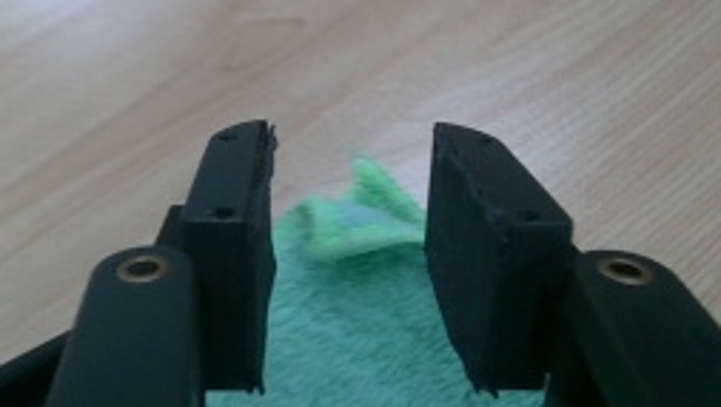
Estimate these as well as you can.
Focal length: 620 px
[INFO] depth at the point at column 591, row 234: 17cm
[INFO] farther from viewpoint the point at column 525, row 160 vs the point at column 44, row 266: The point at column 525, row 160
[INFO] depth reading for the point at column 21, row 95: 18cm
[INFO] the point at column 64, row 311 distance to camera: 15cm
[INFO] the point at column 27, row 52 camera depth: 19cm
